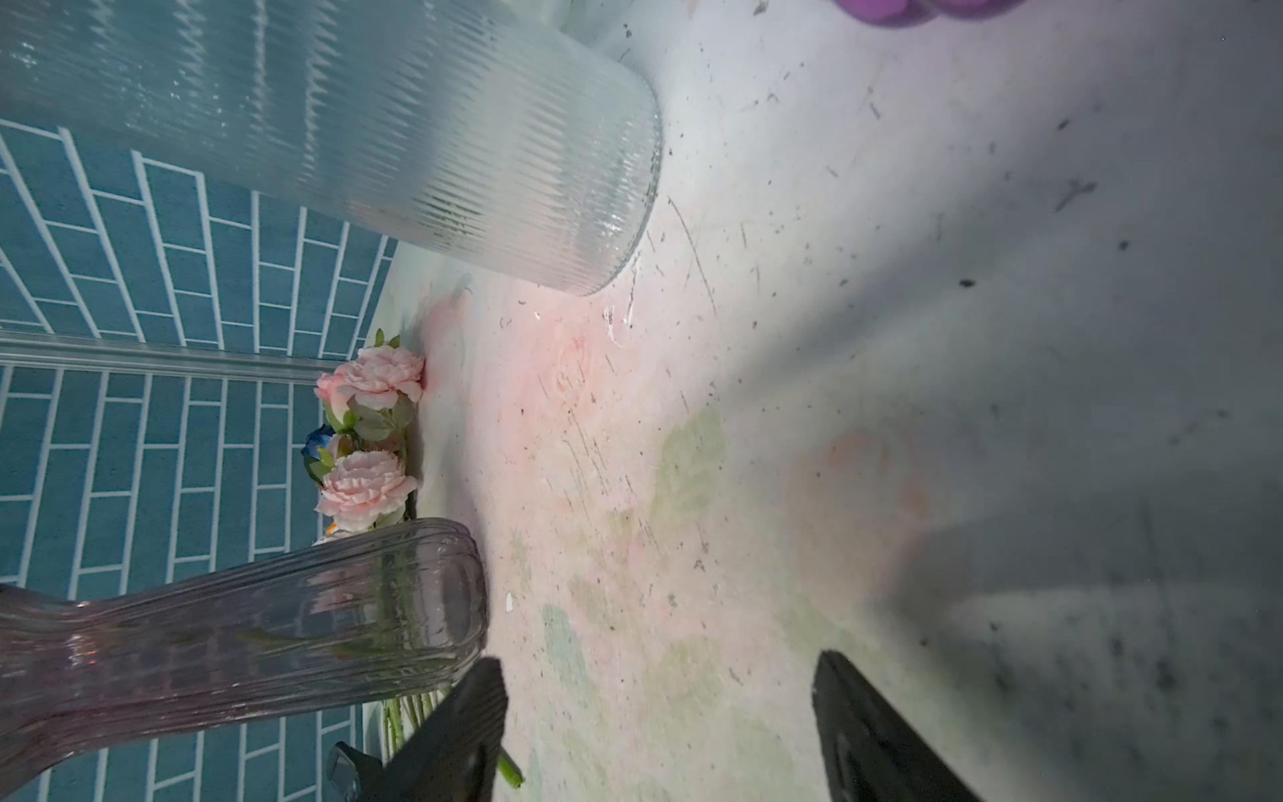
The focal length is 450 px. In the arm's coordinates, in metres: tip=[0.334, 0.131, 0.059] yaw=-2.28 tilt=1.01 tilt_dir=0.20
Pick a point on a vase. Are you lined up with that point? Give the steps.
Vase: at (349, 622)
Where the gripper would land, going straight down: (787, 619)
Error right in the picture ≈ -0.243 m
Error up in the picture ≈ -0.050 m
Picture right, in the arm's axes = (cos(yaw), sin(yaw)) = (cos(-2.28), sin(-2.28)) = (-0.651, -0.759)
Picture up, in the arm's axes = (-sin(yaw), cos(yaw)) = (0.759, -0.651)
Move = error right · picture right + error up · picture up = -0.243 · (-0.651, -0.759) + (-0.050) · (0.759, -0.651) = (0.120, 0.217) m
Goal = tip + move = (0.334, 0.131) + (0.120, 0.217) = (0.454, 0.348) m
Length of the move = √(0.120² + 0.217²) = 0.248 m
Lined up (within 0.02 m)? 0.248 ≥ 0.02, so no
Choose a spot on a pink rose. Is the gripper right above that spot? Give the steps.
Pink rose: at (367, 488)
Where the gripper would land, going straight down: (787, 619)
Error right in the picture ≈ -0.380 m
Error up in the picture ≈ 0.013 m
Picture right, in the arm's axes = (cos(yaw), sin(yaw)) = (cos(-2.28), sin(-2.28)) = (-0.651, -0.759)
Picture up, in the arm's axes = (-sin(yaw), cos(yaw)) = (0.759, -0.651)
Move = error right · picture right + error up · picture up = -0.380 · (-0.651, -0.759) + 0.013 · (0.759, -0.651) = (0.257, 0.280) m
Goal = tip + move = (0.334, 0.131) + (0.257, 0.280) = (0.591, 0.411) m
Length of the move = √(0.257² + 0.280²) = 0.380 m
Lined up (within 0.02 m)? 0.380 ≥ 0.02, so no
